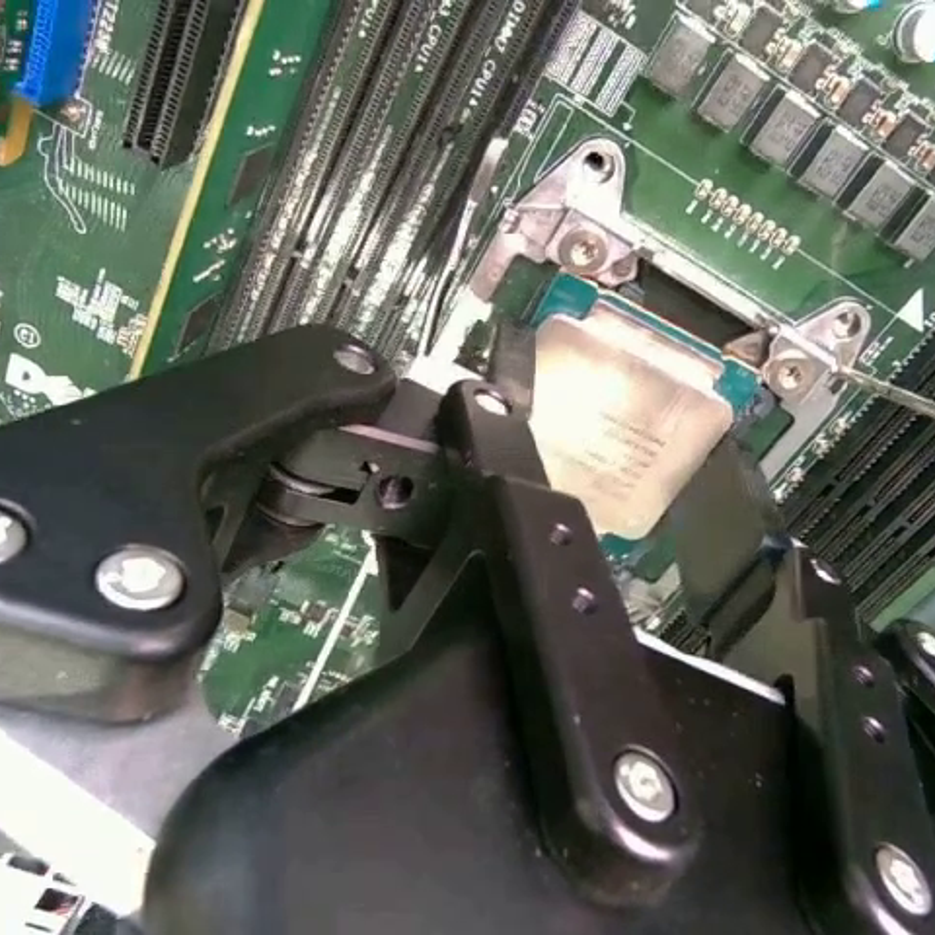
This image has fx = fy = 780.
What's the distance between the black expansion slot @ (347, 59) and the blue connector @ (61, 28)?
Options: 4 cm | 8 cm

4 cm

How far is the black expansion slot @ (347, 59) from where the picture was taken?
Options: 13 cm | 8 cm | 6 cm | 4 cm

13 cm

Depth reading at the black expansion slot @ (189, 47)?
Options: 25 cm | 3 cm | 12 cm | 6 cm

12 cm

